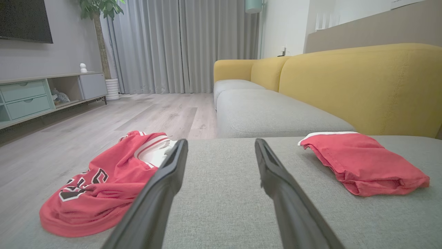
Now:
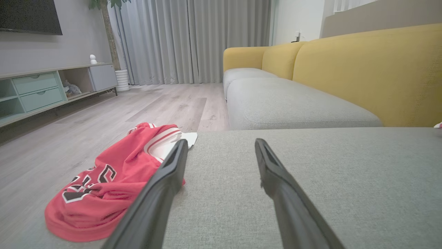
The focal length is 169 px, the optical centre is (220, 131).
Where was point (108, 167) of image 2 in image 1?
[101, 171]
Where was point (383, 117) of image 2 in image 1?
[358, 126]
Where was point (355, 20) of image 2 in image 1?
[334, 38]
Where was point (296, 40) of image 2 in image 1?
[282, 54]
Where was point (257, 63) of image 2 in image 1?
[246, 75]
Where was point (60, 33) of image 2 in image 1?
[50, 41]
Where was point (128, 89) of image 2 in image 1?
[118, 98]
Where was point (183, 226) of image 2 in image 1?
[169, 221]
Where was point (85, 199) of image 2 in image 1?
[80, 197]
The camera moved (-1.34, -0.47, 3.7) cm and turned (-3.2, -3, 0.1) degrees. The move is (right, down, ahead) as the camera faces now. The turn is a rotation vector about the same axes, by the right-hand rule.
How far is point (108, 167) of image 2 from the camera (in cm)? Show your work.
Same point in image 1: (101, 171)
Lens distortion: small
With the camera's turn undone = (101, 171) rotated by (3.2, 3, -0.1) degrees = (115, 160)
Shift in x = 115 - 108 = 7 px, too small to triangulate
Depth by eye ≈ 26.0 cm
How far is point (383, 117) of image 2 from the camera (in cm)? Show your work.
Same point in image 1: (358, 126)
Lens distortion: too large to triangulate
Depth by eye ≈ 67.0 cm
